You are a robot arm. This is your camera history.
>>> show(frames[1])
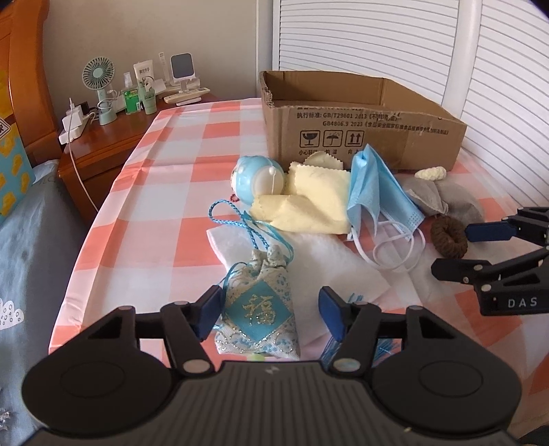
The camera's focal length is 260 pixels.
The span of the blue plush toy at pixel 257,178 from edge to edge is 46 mm.
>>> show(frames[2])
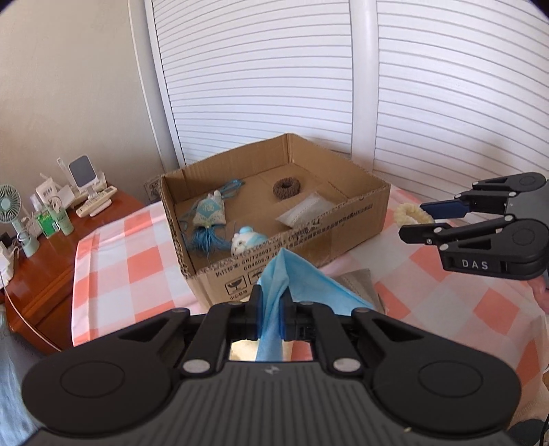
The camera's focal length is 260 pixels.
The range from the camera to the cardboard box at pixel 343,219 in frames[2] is 269 mm.
